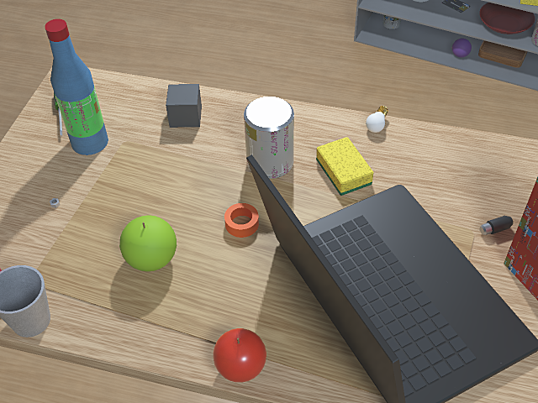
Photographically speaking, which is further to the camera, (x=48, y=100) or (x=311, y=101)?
(x=311, y=101)

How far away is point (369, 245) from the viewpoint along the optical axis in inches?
40.87

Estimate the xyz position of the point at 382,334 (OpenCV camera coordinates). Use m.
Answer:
(0.147, 0.171, 0.947)

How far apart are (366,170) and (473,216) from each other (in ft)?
0.560

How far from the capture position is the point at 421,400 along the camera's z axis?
88.9 centimetres

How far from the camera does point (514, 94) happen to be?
2.483 metres

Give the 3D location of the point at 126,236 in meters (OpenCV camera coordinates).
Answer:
(-0.192, 0.047, 0.992)

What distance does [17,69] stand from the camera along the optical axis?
261.8cm

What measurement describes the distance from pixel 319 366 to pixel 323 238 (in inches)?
7.68

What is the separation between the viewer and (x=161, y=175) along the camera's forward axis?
45.20 inches

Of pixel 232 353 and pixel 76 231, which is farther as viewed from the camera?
pixel 76 231

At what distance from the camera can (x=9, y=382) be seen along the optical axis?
6.037 feet

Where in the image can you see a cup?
(20, 295)

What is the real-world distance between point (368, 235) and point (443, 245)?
10.5cm

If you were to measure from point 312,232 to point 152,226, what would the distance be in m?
0.228

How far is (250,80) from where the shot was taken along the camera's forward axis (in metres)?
2.556

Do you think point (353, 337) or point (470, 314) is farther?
point (470, 314)

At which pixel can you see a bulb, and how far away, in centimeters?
[377,120], 118.0 centimeters

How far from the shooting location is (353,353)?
944 mm
